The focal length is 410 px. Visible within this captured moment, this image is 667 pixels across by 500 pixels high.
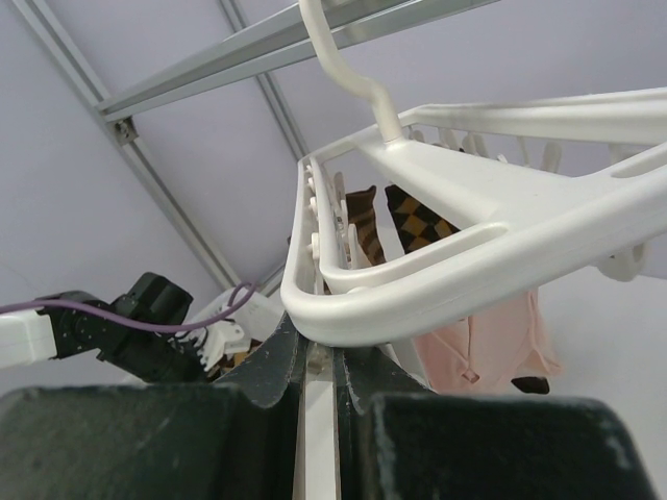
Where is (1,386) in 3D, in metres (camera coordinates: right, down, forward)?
(-0.538, 0.216, 0.654)

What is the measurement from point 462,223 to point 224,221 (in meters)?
0.778

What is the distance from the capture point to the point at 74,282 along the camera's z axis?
0.688 metres

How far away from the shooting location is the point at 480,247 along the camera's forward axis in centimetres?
9.8

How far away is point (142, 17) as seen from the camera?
67.8 centimetres

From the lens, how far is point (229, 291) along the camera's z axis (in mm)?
785

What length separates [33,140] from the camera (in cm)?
60.9

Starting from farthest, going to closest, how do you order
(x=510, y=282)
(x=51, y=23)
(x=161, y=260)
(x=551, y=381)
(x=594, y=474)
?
(x=161, y=260)
(x=51, y=23)
(x=551, y=381)
(x=510, y=282)
(x=594, y=474)

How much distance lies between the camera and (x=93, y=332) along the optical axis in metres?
0.454

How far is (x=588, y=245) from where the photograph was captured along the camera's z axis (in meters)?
0.096

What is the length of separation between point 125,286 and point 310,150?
1.591 feet

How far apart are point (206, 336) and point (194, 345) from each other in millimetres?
19

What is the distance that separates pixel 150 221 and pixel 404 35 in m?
0.536

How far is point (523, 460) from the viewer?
32 mm

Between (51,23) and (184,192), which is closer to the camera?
(51,23)

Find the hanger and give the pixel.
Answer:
[500, 230]

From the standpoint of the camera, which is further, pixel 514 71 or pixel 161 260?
pixel 161 260

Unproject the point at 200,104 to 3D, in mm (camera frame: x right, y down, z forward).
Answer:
(-254, -285, 776)
